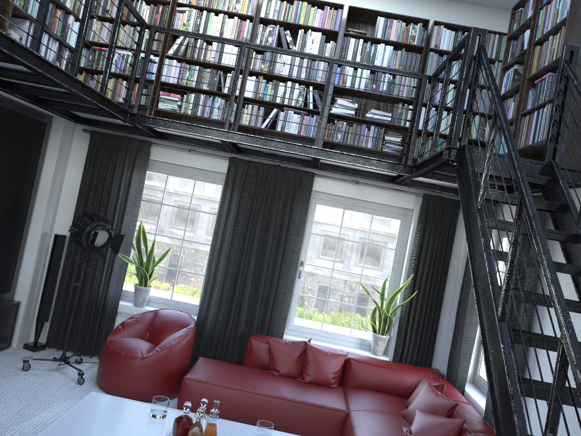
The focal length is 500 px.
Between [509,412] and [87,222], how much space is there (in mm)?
3920

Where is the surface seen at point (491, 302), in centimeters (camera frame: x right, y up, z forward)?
(95, -50, 237)

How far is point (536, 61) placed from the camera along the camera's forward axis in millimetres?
3896

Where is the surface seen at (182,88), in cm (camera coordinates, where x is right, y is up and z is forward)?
(-115, 117, 536)

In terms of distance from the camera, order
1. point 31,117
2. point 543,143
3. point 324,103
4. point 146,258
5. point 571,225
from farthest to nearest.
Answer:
point 146,258
point 31,117
point 324,103
point 543,143
point 571,225

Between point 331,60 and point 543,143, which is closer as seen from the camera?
point 543,143

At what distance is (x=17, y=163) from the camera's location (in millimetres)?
4814

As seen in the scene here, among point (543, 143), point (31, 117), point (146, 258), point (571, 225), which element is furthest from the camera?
point (146, 258)

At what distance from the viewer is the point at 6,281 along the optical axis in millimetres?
5012

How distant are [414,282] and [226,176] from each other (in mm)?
2284

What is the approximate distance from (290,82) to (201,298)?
2.48 metres

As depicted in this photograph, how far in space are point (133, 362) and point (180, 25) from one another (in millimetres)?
3394

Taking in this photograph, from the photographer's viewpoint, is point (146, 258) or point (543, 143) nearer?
point (543, 143)

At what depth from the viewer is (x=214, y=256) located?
5.35 meters

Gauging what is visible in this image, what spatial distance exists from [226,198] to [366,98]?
1858 millimetres

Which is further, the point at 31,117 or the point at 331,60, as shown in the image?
the point at 31,117

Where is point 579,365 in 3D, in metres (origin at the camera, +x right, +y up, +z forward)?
(0.91, -0.53, 1.58)

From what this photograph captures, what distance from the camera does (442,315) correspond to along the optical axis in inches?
210

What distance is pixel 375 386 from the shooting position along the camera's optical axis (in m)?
4.87

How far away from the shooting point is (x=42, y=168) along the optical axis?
529 centimetres

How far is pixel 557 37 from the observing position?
3.61m

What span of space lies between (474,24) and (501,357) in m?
4.34

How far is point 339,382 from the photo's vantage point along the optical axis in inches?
197
